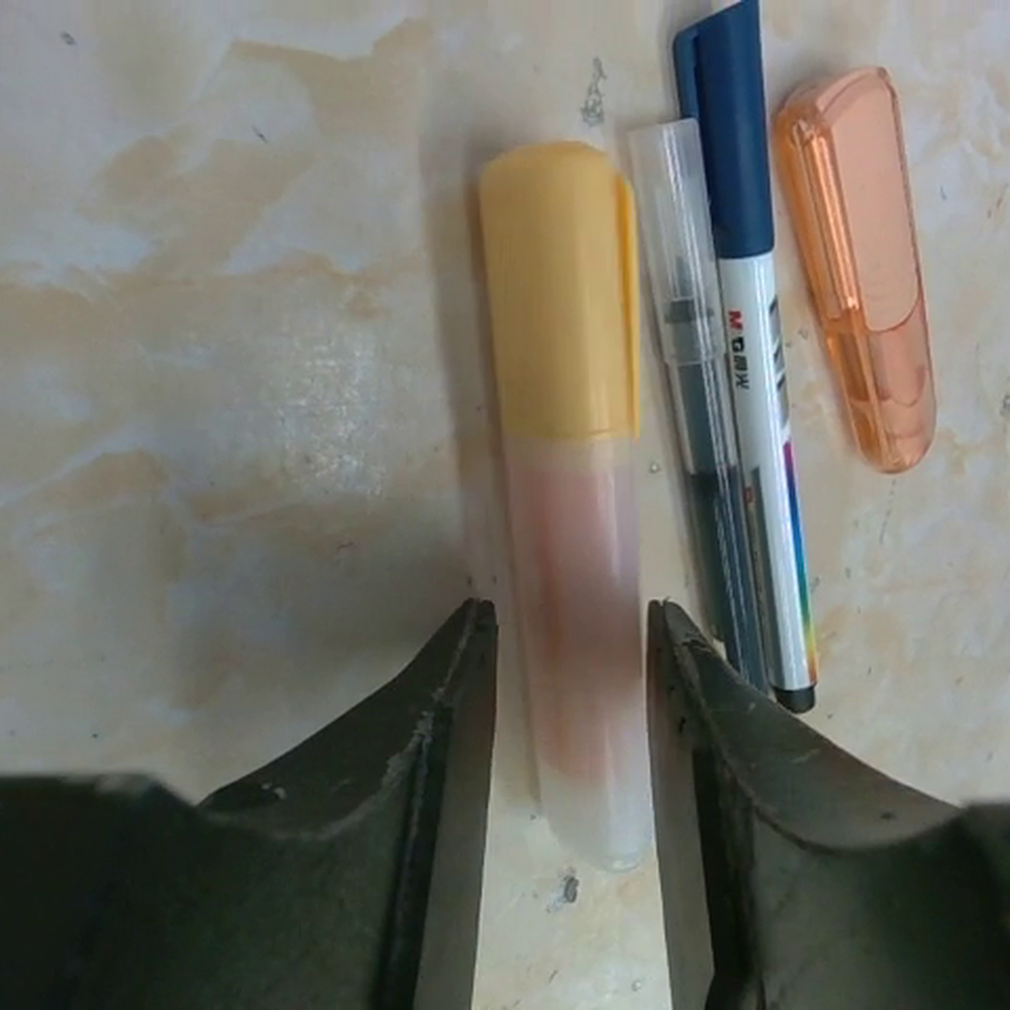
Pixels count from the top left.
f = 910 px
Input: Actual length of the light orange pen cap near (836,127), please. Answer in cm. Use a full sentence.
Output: The object referred to as the light orange pen cap near (836,127) is roughly 8 centimeters long.
